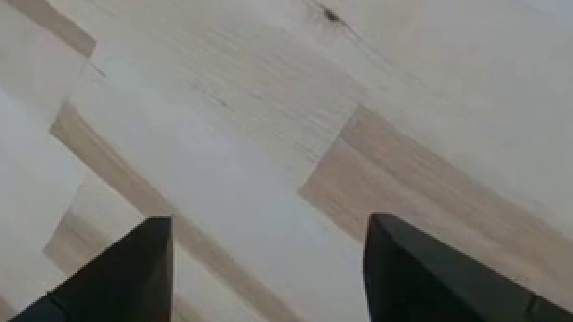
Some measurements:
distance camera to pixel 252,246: 23.1 cm
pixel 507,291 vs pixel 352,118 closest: pixel 507,291
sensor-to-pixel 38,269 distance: 26.5 cm
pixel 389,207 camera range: 21.5 cm
